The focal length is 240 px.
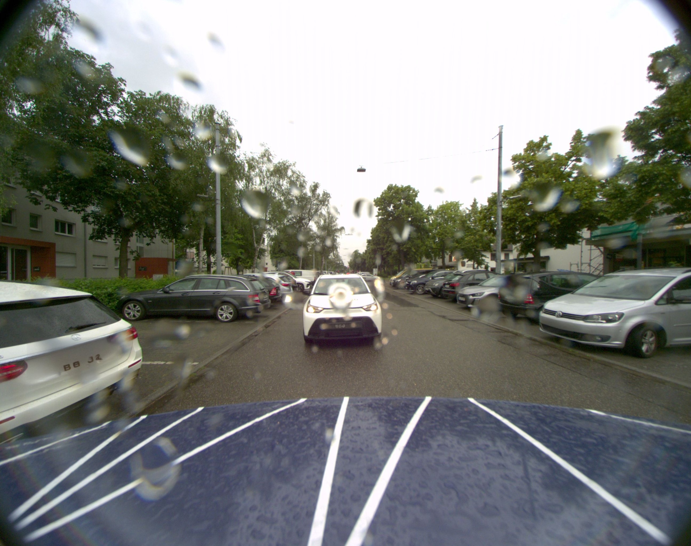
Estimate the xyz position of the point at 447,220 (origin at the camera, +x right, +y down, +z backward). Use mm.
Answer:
(14469, -7957, -34861)

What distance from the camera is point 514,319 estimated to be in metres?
8.37

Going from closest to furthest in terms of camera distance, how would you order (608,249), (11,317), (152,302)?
(11,317)
(152,302)
(608,249)

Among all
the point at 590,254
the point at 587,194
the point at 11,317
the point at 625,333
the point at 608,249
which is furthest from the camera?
the point at 590,254

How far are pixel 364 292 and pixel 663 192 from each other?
13296mm

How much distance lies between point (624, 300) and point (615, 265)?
1887 cm

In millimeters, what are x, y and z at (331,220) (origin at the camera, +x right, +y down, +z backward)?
(-2940, -10411, -45995)

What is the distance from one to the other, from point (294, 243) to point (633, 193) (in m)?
30.6

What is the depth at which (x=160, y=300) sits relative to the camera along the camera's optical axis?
288 inches

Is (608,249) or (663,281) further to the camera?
(608,249)

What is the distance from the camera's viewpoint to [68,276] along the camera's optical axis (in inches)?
817

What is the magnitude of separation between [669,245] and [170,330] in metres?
27.1

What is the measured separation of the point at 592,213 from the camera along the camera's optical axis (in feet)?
51.4

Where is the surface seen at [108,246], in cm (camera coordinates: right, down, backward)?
(-2502, -304, -2545)

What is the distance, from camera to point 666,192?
9.68 meters

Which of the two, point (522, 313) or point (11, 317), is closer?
point (11, 317)

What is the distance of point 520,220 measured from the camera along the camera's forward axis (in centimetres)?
1607

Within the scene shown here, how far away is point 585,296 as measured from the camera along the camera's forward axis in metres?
5.86

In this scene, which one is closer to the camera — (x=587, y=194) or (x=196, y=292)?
(x=196, y=292)

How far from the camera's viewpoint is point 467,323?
8402 mm

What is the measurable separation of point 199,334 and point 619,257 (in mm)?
27073

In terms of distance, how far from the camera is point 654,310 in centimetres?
440

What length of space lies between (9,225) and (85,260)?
6598 mm
